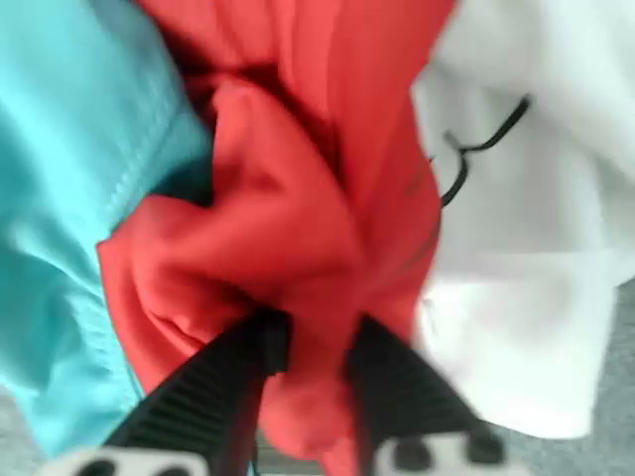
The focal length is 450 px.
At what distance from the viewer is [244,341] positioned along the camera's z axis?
4.30 inches

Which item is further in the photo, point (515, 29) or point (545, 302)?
point (545, 302)

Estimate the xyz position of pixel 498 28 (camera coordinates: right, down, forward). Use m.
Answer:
(0.041, -0.048, 0.103)

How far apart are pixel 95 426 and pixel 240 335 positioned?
69 mm

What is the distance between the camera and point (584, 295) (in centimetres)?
12.2

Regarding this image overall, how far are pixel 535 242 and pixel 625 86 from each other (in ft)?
0.15

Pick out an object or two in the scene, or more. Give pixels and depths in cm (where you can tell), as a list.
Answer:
- red shirt (288, 217)
- white shirt (536, 239): 12.6 cm
- turquoise shirt (68, 198)

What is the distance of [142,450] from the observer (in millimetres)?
78

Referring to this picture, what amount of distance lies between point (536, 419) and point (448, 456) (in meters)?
0.07

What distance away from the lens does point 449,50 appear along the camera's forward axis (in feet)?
0.35

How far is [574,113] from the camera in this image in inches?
4.49

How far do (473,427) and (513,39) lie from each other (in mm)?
85

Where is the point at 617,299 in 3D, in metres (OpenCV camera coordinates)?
(0.108, 0.022, 0.161)

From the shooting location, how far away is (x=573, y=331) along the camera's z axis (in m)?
0.12

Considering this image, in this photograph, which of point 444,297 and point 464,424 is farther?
point 444,297

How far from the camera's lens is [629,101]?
0.12 m

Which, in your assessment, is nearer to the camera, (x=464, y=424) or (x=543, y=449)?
(x=464, y=424)

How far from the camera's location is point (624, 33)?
0.11 m
